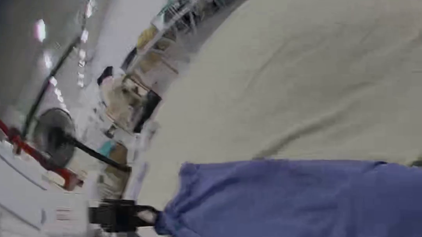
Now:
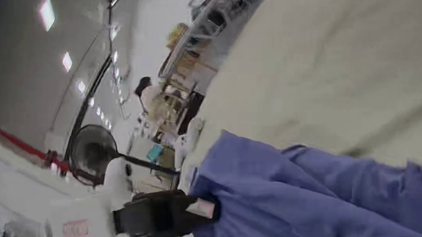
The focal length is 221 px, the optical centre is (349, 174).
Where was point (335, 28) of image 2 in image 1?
[270, 63]
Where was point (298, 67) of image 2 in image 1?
[237, 92]
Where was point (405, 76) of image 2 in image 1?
[299, 110]
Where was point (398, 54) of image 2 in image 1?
[300, 93]
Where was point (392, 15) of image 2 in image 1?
[308, 60]
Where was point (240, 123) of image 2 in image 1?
[188, 131]
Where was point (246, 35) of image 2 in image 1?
[207, 49]
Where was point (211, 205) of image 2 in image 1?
moved
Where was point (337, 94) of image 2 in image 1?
[256, 118]
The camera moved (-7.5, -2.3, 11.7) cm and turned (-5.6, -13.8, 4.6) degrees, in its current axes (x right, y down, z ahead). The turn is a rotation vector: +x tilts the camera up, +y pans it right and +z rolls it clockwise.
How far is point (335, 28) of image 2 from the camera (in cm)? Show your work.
Same point in image 1: (270, 63)
Lens distortion: too large to triangulate
Depth by eye ≈ 37.0 cm
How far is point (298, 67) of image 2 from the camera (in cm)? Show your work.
Same point in image 1: (237, 92)
Lens distortion: too large to triangulate
Depth by eye ≈ 39.5 cm
